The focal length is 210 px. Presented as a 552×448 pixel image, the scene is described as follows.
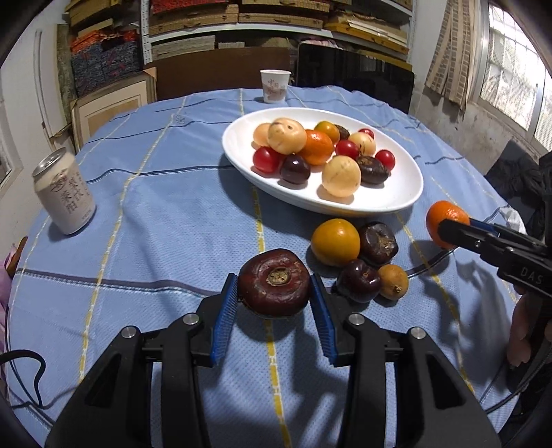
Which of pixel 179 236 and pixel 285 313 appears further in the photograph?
pixel 179 236

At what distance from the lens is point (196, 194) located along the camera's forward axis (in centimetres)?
21.6

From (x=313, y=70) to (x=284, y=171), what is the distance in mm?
1253

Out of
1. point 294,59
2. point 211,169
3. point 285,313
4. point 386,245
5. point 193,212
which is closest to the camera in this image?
point 285,313

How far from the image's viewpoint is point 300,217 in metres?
0.201

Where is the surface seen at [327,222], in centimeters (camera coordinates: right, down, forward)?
(4.1, -0.3, 15.6)

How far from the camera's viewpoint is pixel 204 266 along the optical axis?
158mm

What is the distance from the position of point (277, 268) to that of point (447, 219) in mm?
146

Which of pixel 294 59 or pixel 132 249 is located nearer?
pixel 132 249

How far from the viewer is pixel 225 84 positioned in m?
1.045

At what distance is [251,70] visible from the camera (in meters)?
1.024

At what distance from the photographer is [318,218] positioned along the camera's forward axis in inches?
7.87

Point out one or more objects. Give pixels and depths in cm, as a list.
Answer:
- blue checked tablecloth [166,221]: 18.4 cm
- dark maroon flattish fruit [274,283]: 11.0 cm

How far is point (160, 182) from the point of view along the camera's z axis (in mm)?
229

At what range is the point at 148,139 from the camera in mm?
317

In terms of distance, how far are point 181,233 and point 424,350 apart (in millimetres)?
189

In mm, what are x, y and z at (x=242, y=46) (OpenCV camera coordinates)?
(-189, -1108, 940)

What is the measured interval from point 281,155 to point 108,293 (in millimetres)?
212
